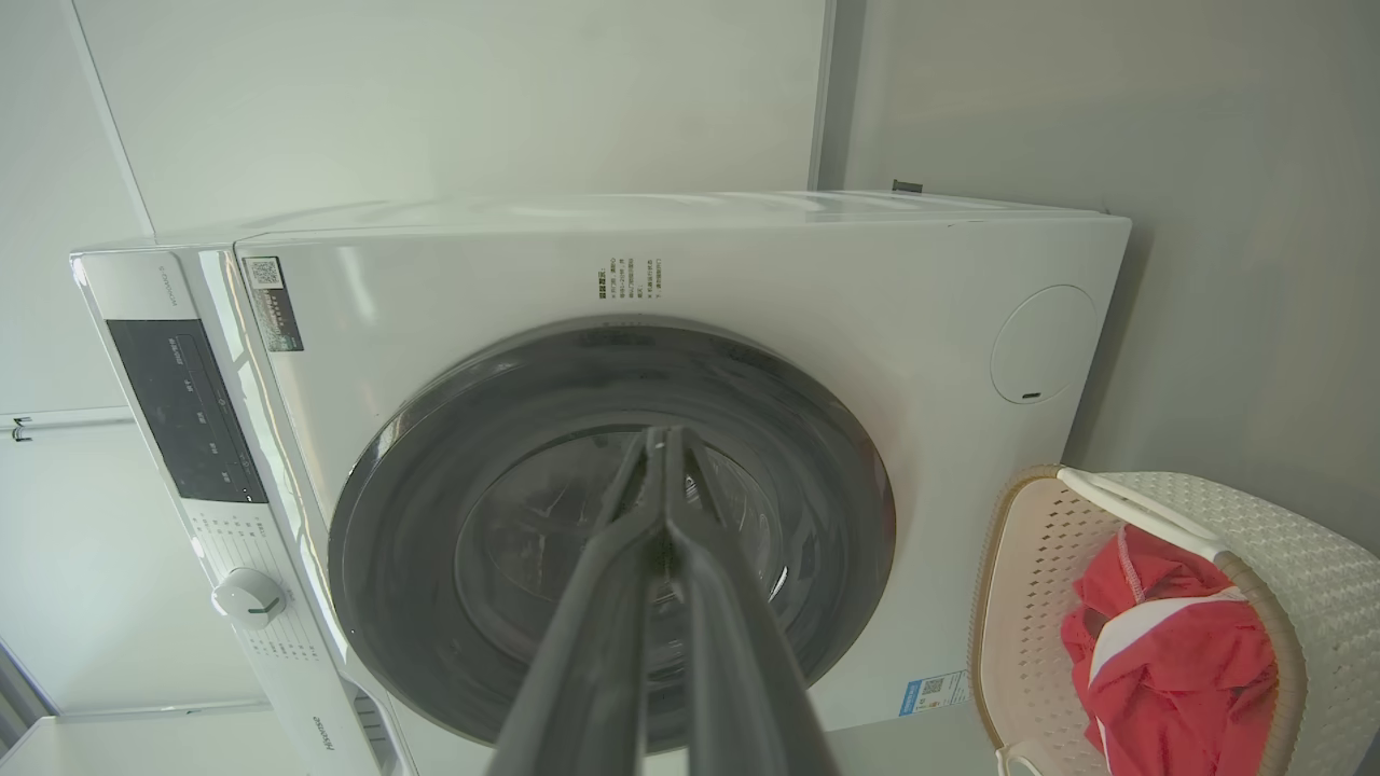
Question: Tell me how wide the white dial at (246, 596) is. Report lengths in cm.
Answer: 5.6

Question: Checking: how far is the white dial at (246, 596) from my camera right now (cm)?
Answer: 47.7

